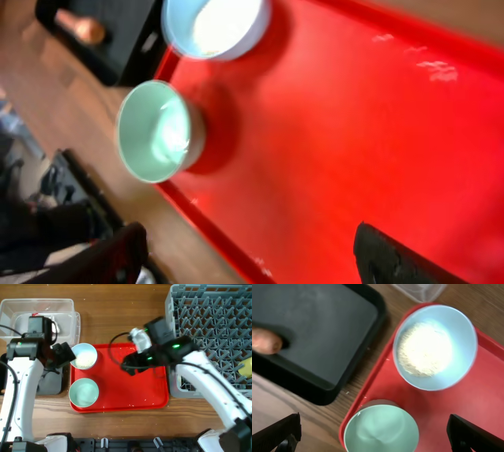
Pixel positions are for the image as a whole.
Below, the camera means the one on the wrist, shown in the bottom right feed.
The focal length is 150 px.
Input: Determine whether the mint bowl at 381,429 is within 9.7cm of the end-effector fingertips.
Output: Nope
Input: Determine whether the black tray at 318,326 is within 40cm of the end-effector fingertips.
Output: Yep
